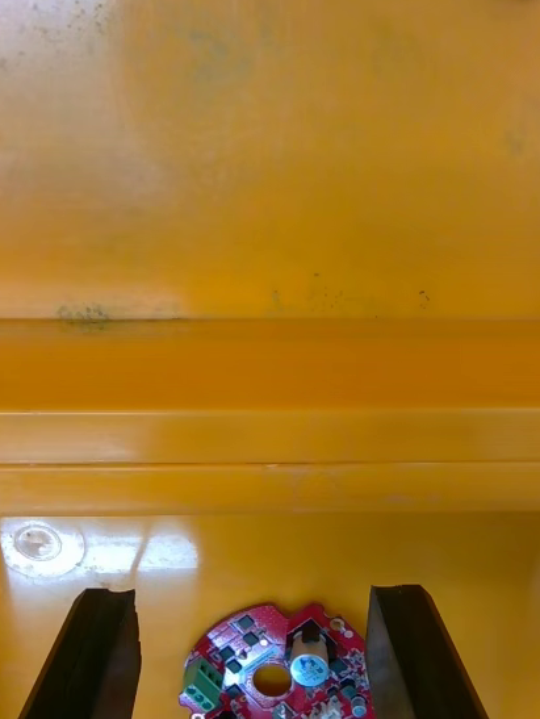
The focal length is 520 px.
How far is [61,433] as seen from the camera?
12.5 centimetres

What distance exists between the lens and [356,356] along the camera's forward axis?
0.157m

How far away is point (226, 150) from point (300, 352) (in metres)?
0.069

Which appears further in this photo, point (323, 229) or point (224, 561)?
point (224, 561)

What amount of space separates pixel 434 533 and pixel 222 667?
0.112 metres

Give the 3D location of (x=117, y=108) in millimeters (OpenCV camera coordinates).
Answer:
(-47, -78, 158)

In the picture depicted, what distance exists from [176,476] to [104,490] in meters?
0.019

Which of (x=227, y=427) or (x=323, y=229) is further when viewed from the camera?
(x=323, y=229)

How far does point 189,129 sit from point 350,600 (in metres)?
0.199

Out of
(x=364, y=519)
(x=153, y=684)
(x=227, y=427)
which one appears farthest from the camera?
(x=153, y=684)

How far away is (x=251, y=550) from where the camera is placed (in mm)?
215

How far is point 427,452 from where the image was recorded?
0.131m

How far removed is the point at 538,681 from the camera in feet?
0.813

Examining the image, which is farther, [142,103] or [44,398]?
[142,103]

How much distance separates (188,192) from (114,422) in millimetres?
82

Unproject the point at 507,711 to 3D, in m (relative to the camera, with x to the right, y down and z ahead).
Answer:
(0.118, 0.174, 0.254)

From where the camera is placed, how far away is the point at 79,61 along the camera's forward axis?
0.503 ft

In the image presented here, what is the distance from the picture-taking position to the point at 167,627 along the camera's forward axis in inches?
8.96

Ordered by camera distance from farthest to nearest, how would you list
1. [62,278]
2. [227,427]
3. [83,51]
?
1. [62,278]
2. [83,51]
3. [227,427]

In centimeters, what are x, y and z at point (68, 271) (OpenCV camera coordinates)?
(-6.9, -3.0, 17.4)

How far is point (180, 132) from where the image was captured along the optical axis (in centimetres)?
16.1

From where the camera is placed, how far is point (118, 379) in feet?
0.456
